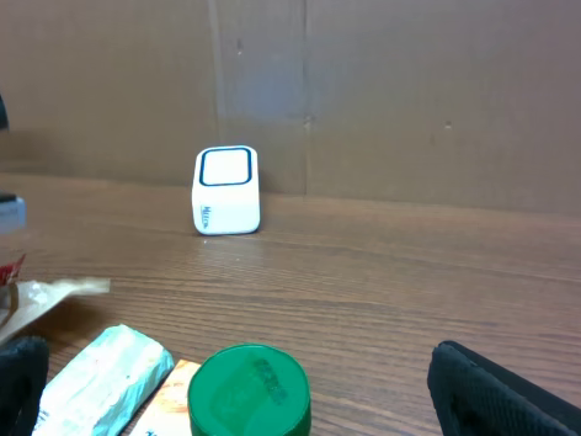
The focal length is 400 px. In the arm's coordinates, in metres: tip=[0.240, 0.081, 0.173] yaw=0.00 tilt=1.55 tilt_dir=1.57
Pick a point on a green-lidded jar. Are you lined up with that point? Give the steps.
Green-lidded jar: pixel (250, 382)
Going straight down, the gripper lands: below the picture
Offset right in the picture ≈ -0.003 m
Offset up in the picture ≈ 0.084 m
Picture right, in the arm's axes = (cos(yaw), sin(yaw)) = (cos(0.00), sin(0.00)) = (1.000, 0.000)
Picture up, in the arm's axes = (-sin(yaw), cos(yaw)) = (0.000, 1.000)
Move = offset right * picture right + offset up * picture up = -0.003 * (1.000, 0.000) + 0.084 * (0.000, 1.000) = (-0.003, 0.084) m
Goal = tip + move = (0.240, 0.081) + (-0.003, 0.084) = (0.237, 0.165) m
Distance to move = sqrt((-0.003)^2 + 0.084^2) = 0.084 m
Lined up (within 0.02 m)? 0.084 >= 0.02, so no
